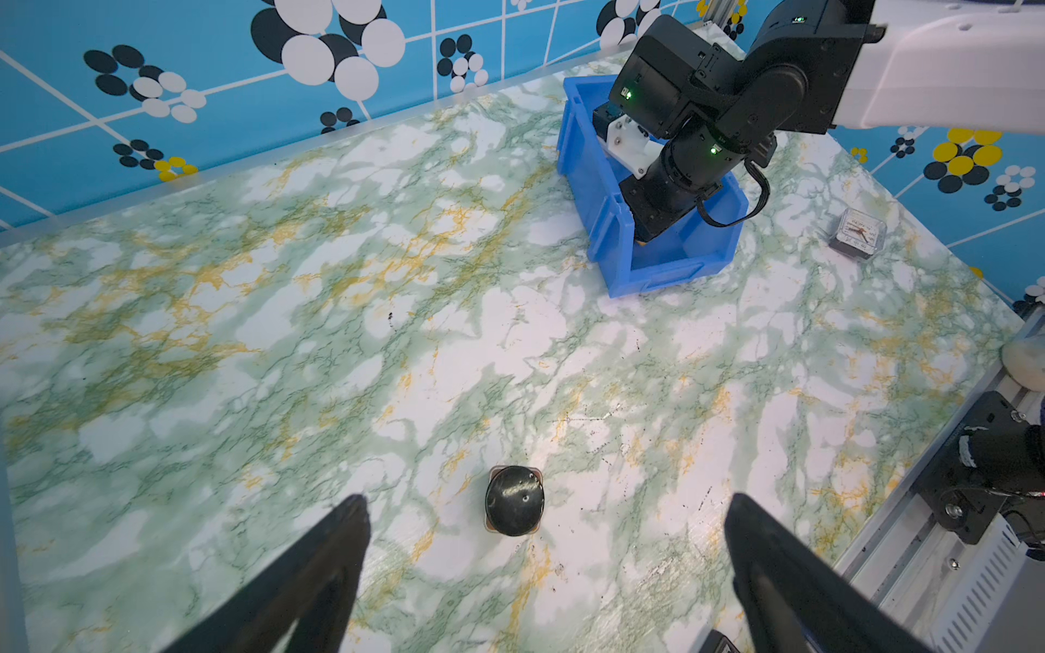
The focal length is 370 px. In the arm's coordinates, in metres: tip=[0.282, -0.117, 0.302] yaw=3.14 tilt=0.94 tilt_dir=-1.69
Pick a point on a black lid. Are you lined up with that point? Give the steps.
Black lid: pixel (514, 500)
Going straight down, the gripper lands at: (496, 510)
Offset right in the picture: about 0.012 m
Offset up in the picture: about 0.005 m
Picture right, in the arm's axes = (cos(yaw), sin(yaw)) = (cos(3.14), sin(3.14)) = (-1.000, 0.002)
Picture up, in the arm's axes = (-sin(yaw), cos(yaw)) = (-0.002, -1.000)
Move = offset right * picture right + offset up * picture up = 0.012 * (-1.000, 0.002) + 0.005 * (-0.002, -1.000) = (-0.012, -0.005) m
Target = tip + move = (0.282, -0.117) + (-0.012, -0.005) = (0.270, -0.122) m
Distance to move = sqrt((-0.012)^2 + (-0.005)^2) = 0.013 m
Lined up (within 0.02 m)? 0.013 < 0.02, so yes
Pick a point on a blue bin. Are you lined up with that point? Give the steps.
Blue bin: pixel (650, 271)
Going straight down, the gripper lands at: (496, 510)
Offset right in the picture: about 0.168 m
Offset up in the picture: about 0.225 m
Picture right, in the arm's axes = (cos(yaw), sin(yaw)) = (cos(3.14), sin(3.14)) = (-1.000, 0.002)
Picture up, in the arm's axes = (-sin(yaw), cos(yaw)) = (-0.002, -1.000)
Move = offset right * picture right + offset up * picture up = 0.168 * (-1.000, 0.002) + 0.225 * (-0.002, -1.000) = (-0.168, -0.225) m
Target = tip + move = (0.282, -0.117) + (-0.168, -0.225) = (0.114, -0.342) m
Distance to move = sqrt((-0.168)^2 + (-0.225)^2) = 0.281 m
Lined up (within 0.02 m)? 0.281 >= 0.02, so no
